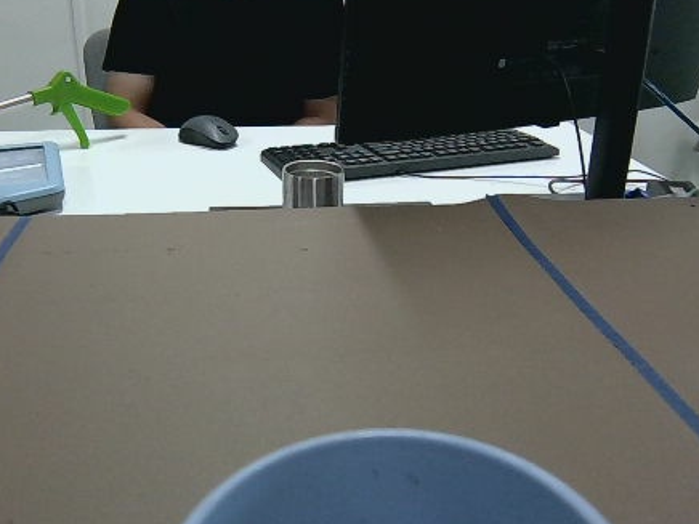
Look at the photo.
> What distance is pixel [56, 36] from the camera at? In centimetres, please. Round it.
Approx. 232 cm.
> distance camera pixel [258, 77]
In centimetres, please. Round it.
Approx. 147 cm.
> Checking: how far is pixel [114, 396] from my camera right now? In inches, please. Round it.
Approx. 15 in.
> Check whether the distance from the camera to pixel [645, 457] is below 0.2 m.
No.
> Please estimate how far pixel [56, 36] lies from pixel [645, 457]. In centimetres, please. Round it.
Approx. 239 cm.
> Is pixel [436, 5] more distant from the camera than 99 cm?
No.
